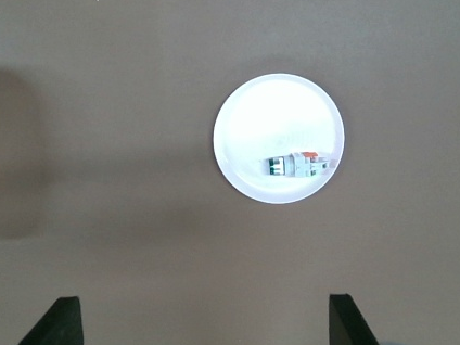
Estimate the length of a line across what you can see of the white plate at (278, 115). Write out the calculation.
Real span ≈ 18.3 cm
Opposite edges: (249, 196), (307, 81)
Apparent span = √((307 - 249)² + (196 - 81)²) = 129 px
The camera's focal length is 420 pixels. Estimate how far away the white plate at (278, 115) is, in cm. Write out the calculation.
Distance = focal length × real span / apparent span = 420 × 18.3 / 129 = 59.6 cm
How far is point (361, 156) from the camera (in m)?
0.611
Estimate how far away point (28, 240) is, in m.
0.636
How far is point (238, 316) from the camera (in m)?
0.651
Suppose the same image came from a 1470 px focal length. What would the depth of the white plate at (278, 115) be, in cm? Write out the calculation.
Distance = focal length × real span / apparent span = 1470 × 18.3 / 129 = 208.5 cm
